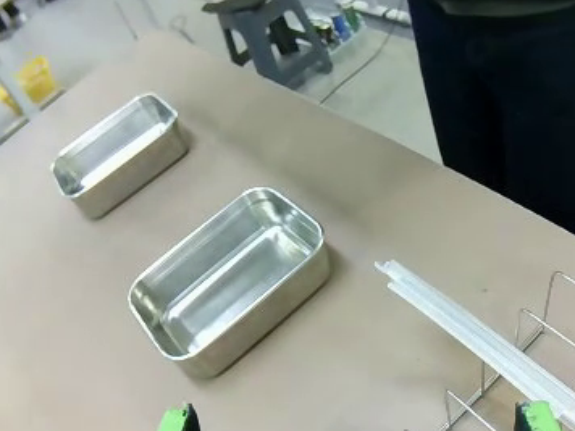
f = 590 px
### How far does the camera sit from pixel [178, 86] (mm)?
923 millimetres

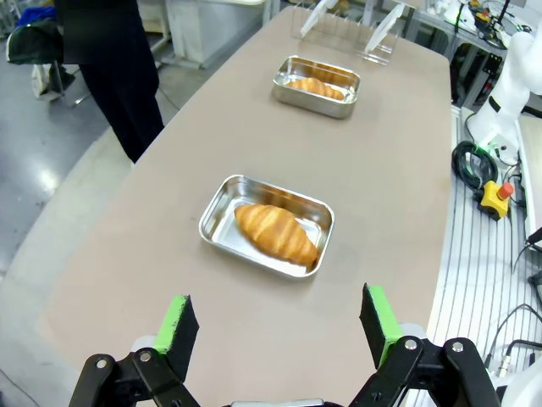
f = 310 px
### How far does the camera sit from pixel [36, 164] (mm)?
1674 millimetres

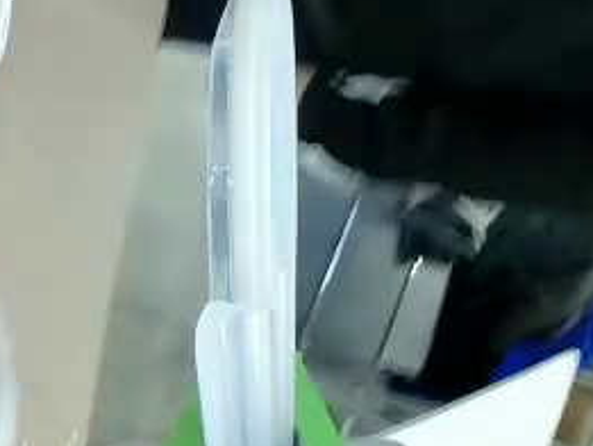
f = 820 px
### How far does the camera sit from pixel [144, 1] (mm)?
562 millimetres

